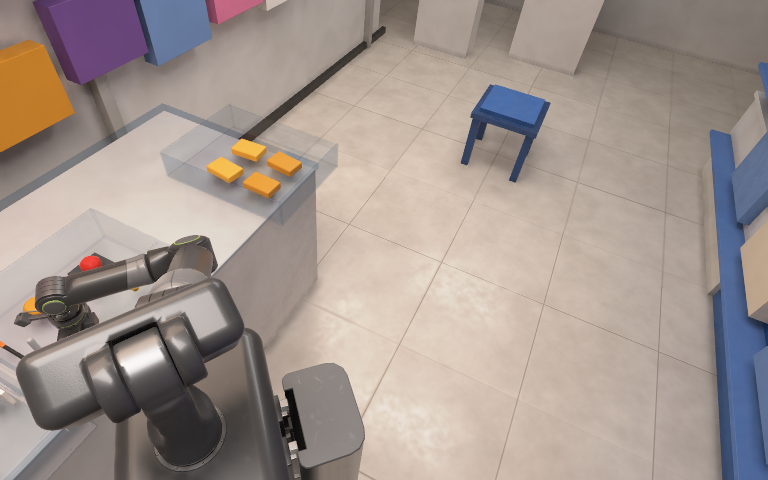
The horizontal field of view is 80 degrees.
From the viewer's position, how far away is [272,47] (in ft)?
10.127

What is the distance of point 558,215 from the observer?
2982 mm

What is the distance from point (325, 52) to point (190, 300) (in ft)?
12.189

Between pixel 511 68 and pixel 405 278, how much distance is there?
2.852m

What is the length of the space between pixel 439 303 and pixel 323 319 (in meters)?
0.616

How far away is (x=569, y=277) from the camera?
2.624 meters

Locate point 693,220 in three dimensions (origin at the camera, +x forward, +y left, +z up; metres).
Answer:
(3.077, -2.094, 0.132)

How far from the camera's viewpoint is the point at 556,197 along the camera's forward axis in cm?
310.6

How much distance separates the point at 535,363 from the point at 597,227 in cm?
117.8

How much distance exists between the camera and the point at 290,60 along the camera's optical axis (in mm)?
3342

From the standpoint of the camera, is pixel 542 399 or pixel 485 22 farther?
pixel 485 22

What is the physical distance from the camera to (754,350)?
77.85 inches

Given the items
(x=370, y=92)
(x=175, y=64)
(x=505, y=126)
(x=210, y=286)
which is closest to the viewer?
(x=210, y=286)

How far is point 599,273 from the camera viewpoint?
266.7 cm

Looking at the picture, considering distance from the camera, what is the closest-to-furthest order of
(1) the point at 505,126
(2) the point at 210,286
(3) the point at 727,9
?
1. (2) the point at 210,286
2. (1) the point at 505,126
3. (3) the point at 727,9

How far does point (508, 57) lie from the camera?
4.520m

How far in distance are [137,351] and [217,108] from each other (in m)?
2.715

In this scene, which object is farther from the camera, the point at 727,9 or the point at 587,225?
the point at 727,9

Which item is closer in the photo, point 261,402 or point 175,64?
point 261,402

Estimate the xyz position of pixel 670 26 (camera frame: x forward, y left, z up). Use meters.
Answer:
(4.866, -3.066, 2.284)

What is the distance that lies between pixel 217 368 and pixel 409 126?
3.140 metres

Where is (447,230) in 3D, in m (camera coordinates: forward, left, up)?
(2.791, -0.390, 0.058)

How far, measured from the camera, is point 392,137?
3.405 metres
